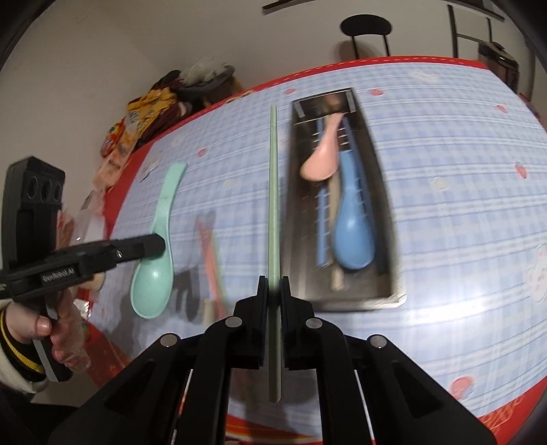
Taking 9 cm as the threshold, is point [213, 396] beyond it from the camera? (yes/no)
no
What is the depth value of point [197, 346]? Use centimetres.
7.1
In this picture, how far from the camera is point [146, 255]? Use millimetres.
148
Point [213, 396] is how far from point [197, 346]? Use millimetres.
30
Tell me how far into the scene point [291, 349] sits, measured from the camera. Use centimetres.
7.0
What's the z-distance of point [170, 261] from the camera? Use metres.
0.159
